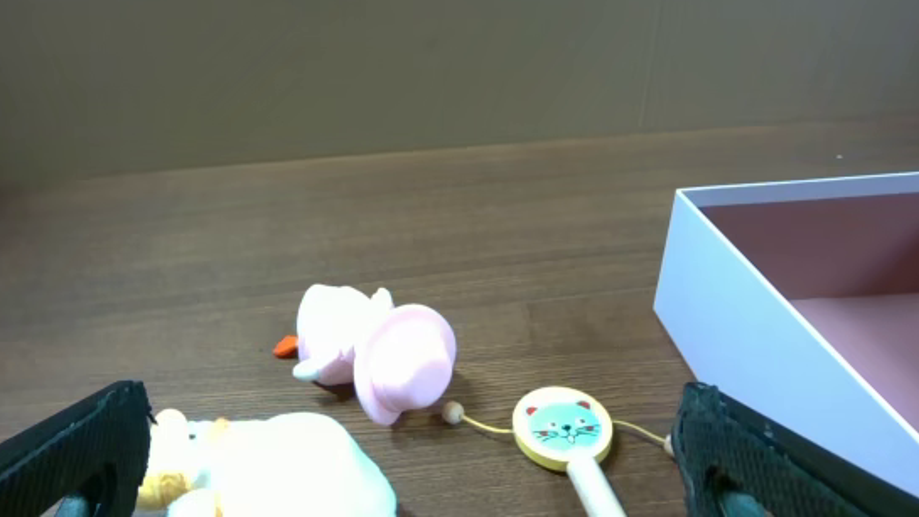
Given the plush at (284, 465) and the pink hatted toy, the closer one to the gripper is the plush.
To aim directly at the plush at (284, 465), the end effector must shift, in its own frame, down.
